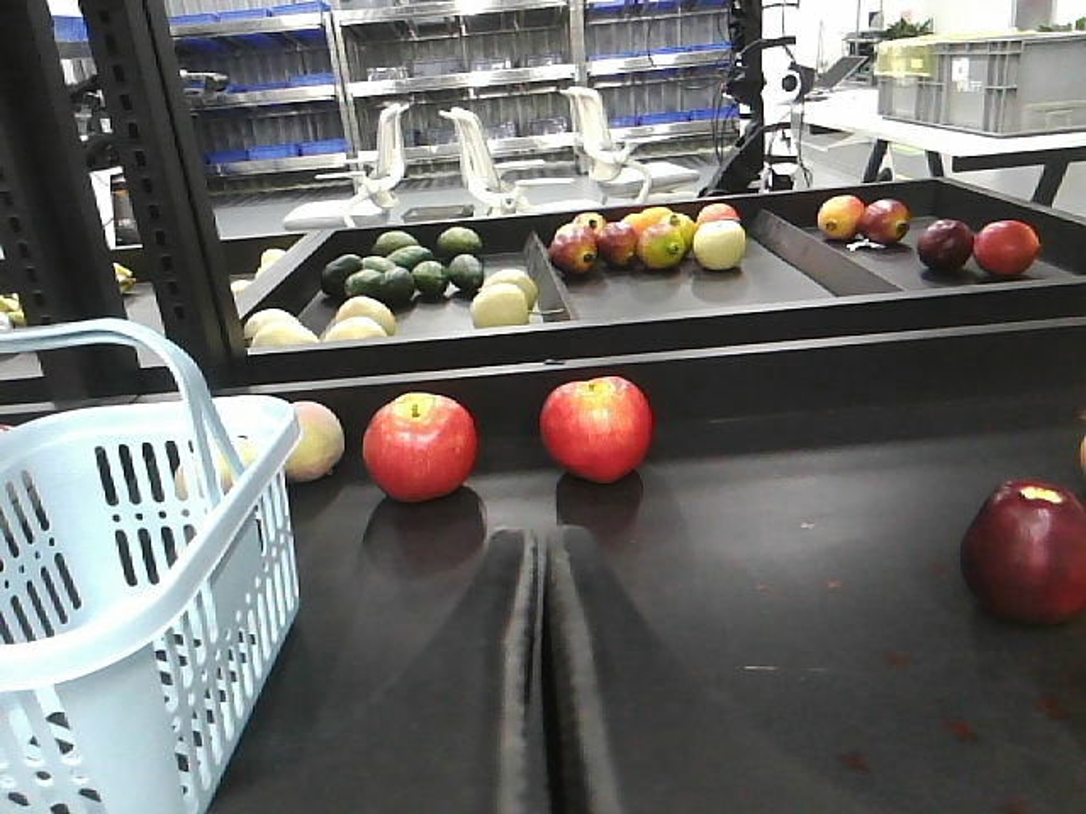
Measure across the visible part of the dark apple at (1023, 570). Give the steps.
Physical span ~ 8.4 cm
Endpoints: (1023, 480), (1023, 621)
Span in the image = 621 - 480 = 141 px
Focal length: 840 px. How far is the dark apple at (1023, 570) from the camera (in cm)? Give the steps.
Depth = focal length * physical span / span in the image = 840 * 8.4 / 141 = 50.0 cm
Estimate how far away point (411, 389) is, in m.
0.82
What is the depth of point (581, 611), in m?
0.09
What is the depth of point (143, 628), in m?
0.35
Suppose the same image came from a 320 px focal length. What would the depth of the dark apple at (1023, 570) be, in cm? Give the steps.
Depth = focal length * physical span / span in the image = 320 * 8.4 / 141 = 19.1 cm
